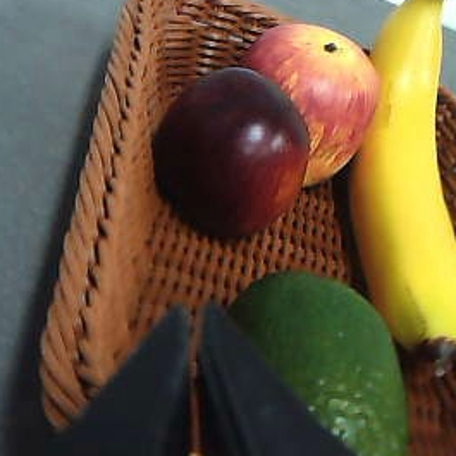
> how far away is the dark red-purple fruit from the camera in this shot
Answer in cm.
29.6
> the depth at the banana in cm?
30.9
> how wide is the dark red-purple fruit, more than 12 cm? Return a boolean.
False
